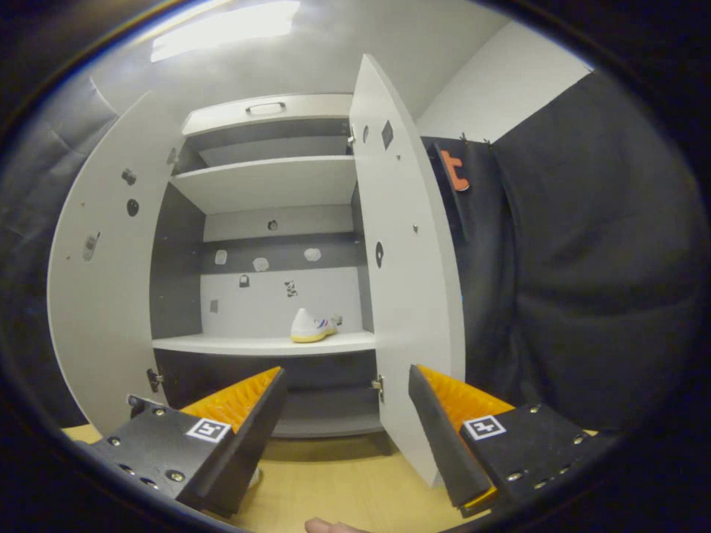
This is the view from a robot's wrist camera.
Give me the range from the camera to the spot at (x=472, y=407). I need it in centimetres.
~8.4cm

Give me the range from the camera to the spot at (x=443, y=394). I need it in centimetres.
~10.4cm

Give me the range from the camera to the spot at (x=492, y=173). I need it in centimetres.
~100.3cm

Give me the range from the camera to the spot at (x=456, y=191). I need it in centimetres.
~97.0cm

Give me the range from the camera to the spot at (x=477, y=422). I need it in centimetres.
~6.5cm

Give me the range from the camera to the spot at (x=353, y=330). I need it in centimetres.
~69.0cm

